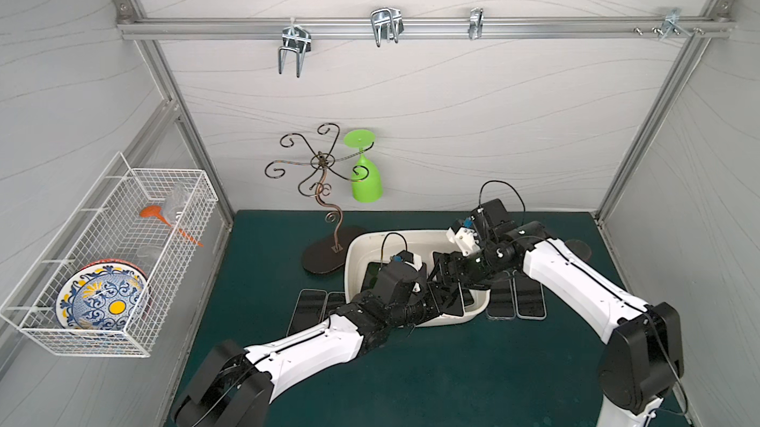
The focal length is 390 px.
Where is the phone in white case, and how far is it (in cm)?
(503, 308), 101.3 cm
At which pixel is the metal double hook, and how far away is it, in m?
(293, 37), 0.799 m
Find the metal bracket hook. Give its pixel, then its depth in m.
(672, 17), 0.781 m
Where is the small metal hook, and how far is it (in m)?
(474, 27), 0.797 m
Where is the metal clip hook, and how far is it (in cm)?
(387, 22), 78.3 cm
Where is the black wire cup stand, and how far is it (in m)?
(326, 160), 0.917 m
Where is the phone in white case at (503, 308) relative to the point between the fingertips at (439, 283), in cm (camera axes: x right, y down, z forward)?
17.8, 7.5, 14.0
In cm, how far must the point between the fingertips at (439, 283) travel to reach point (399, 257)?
13.2
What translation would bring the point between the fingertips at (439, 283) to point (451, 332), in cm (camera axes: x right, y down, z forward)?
4.0, 13.3, 11.3
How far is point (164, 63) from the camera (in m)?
0.886
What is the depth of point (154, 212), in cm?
78.9
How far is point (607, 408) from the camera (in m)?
0.575
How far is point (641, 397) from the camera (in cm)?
49.7
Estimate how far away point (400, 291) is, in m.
0.660
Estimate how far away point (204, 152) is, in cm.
106.8
